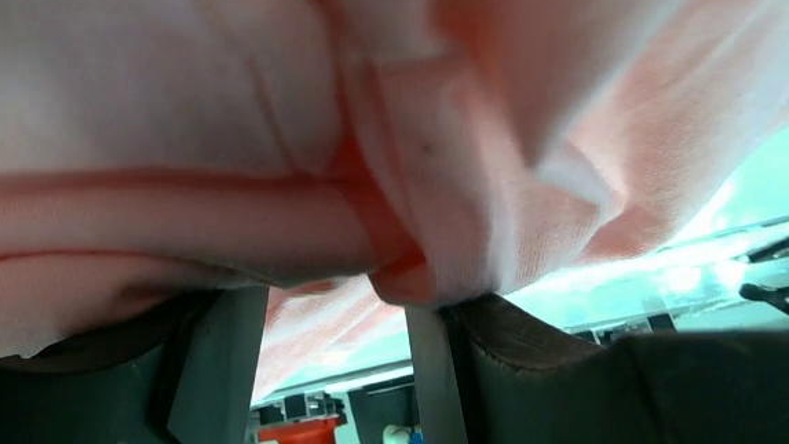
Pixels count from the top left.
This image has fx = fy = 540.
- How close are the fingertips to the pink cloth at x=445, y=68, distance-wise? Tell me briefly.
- Looks like 7.0 cm.
